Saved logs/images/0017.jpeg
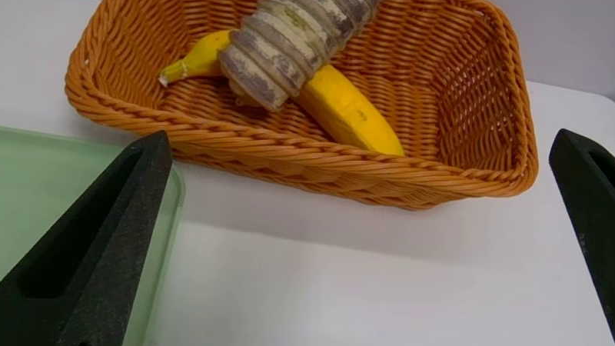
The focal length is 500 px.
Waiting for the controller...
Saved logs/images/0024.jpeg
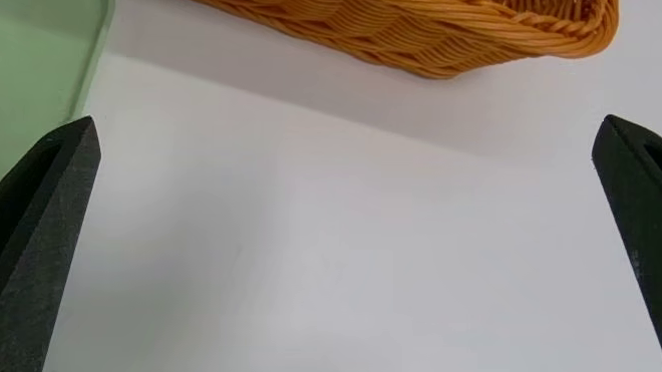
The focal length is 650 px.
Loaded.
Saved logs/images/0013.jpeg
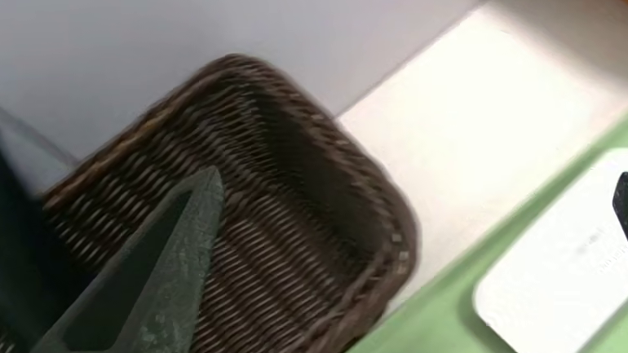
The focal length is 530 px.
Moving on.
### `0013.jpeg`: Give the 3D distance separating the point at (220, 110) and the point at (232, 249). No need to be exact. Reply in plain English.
It comes to 99 millimetres.

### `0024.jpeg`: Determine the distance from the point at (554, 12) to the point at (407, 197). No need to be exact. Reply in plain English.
Straight line: 114 millimetres.

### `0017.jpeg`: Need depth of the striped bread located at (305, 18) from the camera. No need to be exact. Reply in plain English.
Its depth is about 341 millimetres.

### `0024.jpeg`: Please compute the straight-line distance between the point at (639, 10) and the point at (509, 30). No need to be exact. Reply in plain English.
Roughly 229 millimetres.

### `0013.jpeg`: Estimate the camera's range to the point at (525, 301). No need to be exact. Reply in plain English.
255 millimetres.

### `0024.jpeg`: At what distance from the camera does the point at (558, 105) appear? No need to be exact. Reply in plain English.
About 388 millimetres from the camera.

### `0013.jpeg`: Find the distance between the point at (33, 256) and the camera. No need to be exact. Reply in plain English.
It's about 277 millimetres away.

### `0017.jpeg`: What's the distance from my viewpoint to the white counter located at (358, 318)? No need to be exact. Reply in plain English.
About 326 millimetres.

